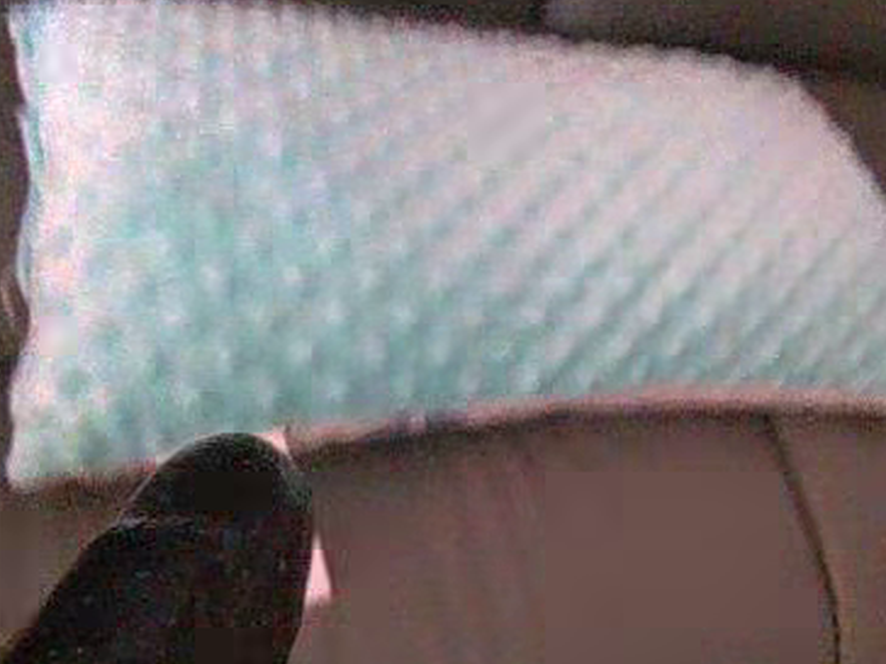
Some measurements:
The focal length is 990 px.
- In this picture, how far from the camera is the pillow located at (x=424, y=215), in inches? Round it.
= 15
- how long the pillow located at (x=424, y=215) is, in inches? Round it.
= 16
